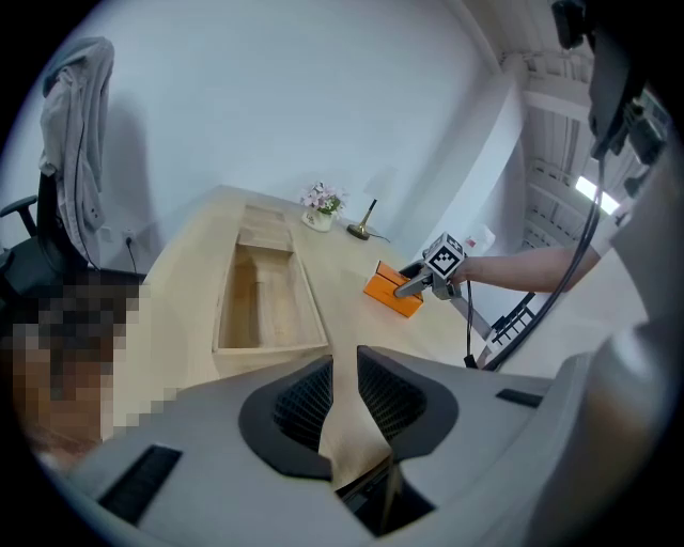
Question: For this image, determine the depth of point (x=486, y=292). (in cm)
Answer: 243.2

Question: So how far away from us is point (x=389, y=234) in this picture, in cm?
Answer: 129.4

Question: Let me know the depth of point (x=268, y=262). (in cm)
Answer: 30.5

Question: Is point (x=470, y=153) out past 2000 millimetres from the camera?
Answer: No

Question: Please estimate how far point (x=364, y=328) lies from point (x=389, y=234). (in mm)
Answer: 1111

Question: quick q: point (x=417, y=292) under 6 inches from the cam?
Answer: No

